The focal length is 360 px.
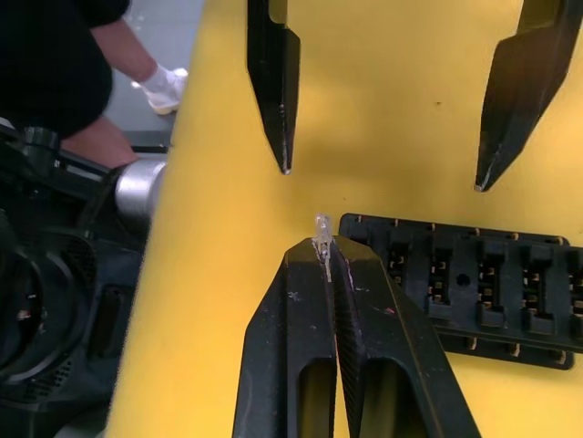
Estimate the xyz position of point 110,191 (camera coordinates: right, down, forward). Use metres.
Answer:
(-0.154, -0.025, 0.308)

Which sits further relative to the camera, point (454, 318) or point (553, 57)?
point (454, 318)

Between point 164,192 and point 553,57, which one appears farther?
point 164,192

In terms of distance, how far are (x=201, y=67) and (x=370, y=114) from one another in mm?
95

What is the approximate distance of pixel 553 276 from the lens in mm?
119

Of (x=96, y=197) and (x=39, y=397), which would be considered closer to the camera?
(x=39, y=397)

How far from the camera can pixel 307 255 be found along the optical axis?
0.082 metres

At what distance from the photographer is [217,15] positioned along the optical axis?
0.668 feet

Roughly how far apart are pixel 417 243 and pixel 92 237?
237 mm

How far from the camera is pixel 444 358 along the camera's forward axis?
61 mm

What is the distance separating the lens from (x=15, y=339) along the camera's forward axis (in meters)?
0.202

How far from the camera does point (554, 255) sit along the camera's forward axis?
0.121m

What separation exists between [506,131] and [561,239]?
52mm

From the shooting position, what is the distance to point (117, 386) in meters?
0.156

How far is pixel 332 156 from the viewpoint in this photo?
167 millimetres

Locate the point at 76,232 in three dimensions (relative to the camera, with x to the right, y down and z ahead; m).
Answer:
(-0.154, 0.008, 0.259)

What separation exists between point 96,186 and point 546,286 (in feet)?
1.156

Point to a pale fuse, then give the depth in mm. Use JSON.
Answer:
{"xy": [322, 239], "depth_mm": 98}
